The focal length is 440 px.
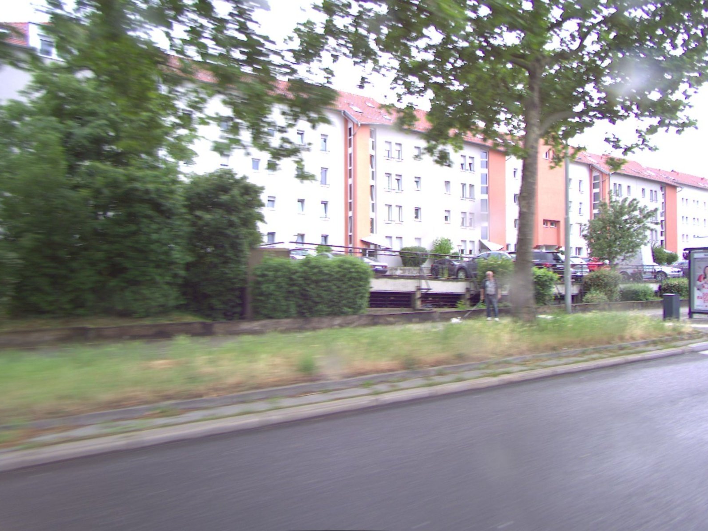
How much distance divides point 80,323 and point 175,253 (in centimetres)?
249

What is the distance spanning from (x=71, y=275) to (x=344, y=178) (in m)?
28.7

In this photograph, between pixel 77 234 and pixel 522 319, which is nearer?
pixel 522 319

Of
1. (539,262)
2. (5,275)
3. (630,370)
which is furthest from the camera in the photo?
(539,262)

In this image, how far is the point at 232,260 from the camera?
1204cm

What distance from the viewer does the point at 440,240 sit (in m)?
39.7

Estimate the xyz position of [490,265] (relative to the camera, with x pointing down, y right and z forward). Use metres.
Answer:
(-0.01, 5.26, 16.94)

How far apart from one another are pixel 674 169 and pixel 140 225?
287 ft

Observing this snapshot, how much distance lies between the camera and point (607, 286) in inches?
811

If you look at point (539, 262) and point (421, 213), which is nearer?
point (539, 262)

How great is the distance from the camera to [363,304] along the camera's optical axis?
13.3 meters

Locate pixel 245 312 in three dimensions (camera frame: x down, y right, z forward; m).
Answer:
(1.29, -3.12, 12.38)

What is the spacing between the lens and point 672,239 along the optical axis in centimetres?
6371

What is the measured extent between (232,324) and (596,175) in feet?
185

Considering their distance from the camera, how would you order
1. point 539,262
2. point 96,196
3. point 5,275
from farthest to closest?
point 539,262 > point 96,196 > point 5,275

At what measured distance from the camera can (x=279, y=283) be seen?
11747 millimetres

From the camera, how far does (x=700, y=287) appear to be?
601 inches

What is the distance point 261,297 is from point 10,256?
5490mm

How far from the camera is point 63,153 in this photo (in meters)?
11.1

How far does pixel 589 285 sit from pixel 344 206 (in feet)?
68.3

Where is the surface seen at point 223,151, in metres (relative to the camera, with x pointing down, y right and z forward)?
(-1.28, -1.53, 5.07)

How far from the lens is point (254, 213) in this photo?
12.3 metres

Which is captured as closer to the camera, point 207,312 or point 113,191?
point 113,191
